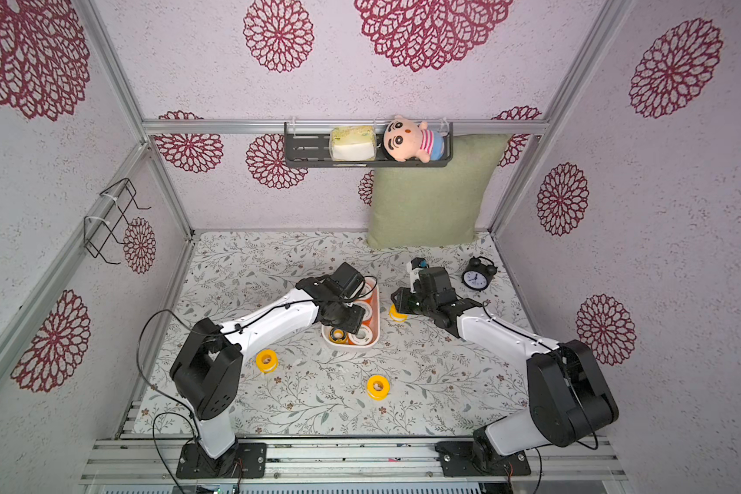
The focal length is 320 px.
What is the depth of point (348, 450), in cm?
77.8
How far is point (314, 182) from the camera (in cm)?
113.1
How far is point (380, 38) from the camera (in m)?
0.800
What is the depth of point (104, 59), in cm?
78.9
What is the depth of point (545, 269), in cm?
101.3
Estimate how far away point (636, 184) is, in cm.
71.0
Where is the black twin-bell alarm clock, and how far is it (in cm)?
(480, 270), 102.1 cm
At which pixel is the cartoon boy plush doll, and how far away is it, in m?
(405, 140), 0.859 m
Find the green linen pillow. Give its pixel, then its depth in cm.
(410, 206), 103.5 cm
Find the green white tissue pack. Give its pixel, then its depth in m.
(348, 144), 0.918 m
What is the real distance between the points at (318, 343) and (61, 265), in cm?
63.6
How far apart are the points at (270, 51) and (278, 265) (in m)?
0.632
